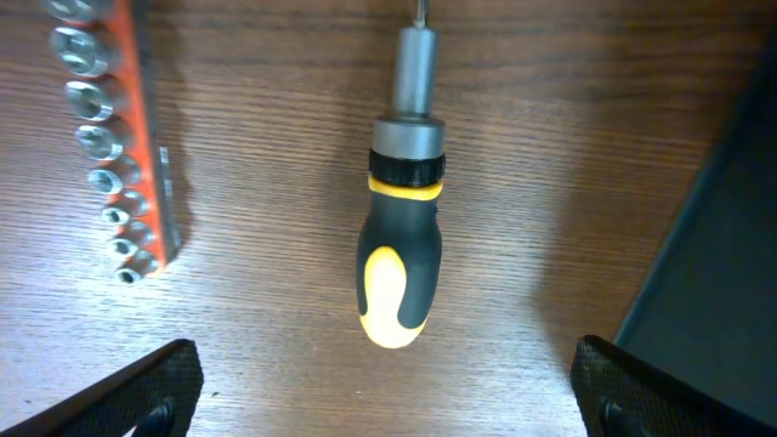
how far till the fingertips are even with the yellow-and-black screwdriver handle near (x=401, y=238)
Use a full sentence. For the fingertips to be even with the yellow-and-black screwdriver handle near (x=401, y=238), the arm must advance 0.04 m.
